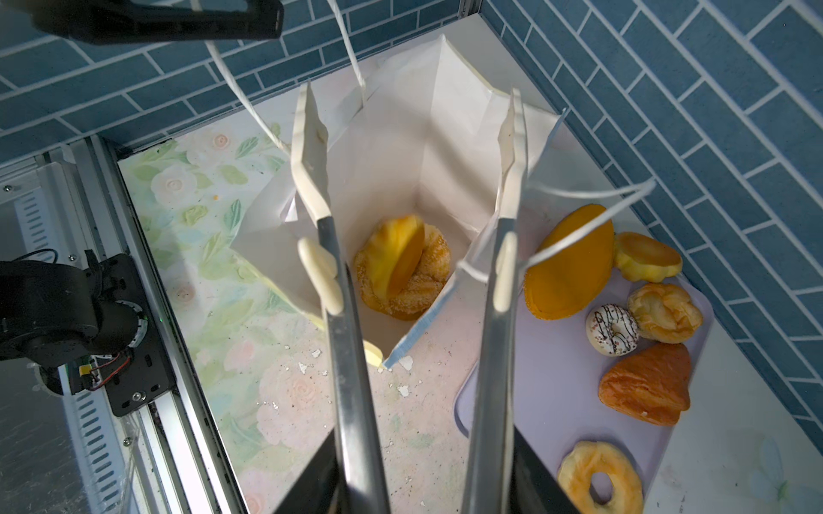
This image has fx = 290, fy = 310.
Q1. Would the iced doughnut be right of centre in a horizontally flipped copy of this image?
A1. no

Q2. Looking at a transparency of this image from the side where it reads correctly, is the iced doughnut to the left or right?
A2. right

